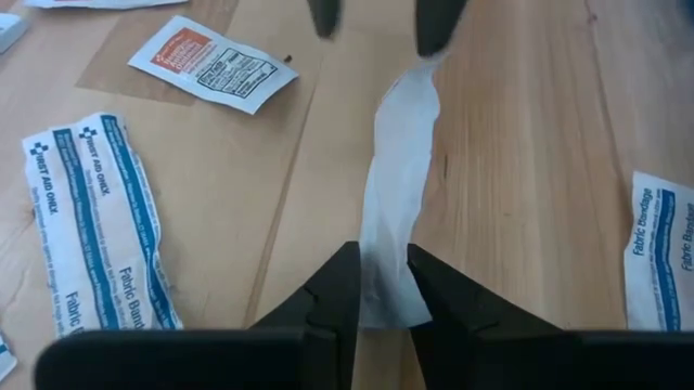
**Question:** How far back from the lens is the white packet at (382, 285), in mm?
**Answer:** 101 millimetres.

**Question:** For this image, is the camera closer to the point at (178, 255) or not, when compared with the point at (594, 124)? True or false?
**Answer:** True.

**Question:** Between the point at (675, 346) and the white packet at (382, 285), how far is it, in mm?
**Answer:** 70 millimetres.

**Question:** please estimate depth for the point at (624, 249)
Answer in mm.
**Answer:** 116 millimetres.

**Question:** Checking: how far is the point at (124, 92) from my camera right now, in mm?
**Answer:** 131 millimetres.

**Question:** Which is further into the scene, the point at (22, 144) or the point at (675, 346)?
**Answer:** The point at (22, 144).

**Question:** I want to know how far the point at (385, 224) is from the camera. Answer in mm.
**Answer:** 109 millimetres.

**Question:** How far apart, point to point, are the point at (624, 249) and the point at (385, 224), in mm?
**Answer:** 81 millimetres.

